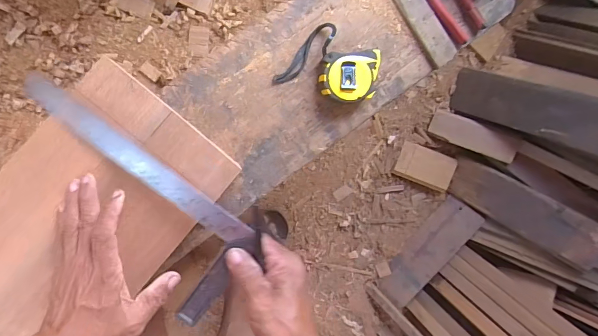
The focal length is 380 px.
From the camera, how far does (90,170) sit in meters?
0.409

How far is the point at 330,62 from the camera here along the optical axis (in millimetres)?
452

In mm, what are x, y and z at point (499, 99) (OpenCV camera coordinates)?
(510, -180, 1006)

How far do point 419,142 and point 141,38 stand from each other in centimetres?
77.9

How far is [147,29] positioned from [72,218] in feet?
1.929

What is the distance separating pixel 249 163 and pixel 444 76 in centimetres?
78.4

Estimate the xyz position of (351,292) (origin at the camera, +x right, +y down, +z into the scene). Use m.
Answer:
(0.153, 0.367, 1.182)

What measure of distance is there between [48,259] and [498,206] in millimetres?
1057

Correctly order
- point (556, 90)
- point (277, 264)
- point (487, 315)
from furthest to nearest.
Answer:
point (487, 315) > point (556, 90) > point (277, 264)

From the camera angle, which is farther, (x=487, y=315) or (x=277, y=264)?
(x=487, y=315)

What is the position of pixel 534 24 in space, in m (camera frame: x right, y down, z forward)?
(0.653, -0.405, 1.087)

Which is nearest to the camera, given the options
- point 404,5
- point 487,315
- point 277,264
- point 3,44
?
point 277,264

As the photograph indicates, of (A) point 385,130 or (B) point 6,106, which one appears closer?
(B) point 6,106

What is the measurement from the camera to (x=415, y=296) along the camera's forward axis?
3.833 ft

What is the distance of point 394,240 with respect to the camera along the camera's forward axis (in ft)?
3.886

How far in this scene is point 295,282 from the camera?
39.0 cm

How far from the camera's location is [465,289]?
111.5cm

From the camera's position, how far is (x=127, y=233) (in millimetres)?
423

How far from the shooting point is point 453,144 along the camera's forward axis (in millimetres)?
1127

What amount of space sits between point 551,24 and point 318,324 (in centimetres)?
107.8

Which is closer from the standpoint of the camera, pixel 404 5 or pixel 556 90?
pixel 404 5

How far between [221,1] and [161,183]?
2.058 ft

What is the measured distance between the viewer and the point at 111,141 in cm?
39.3
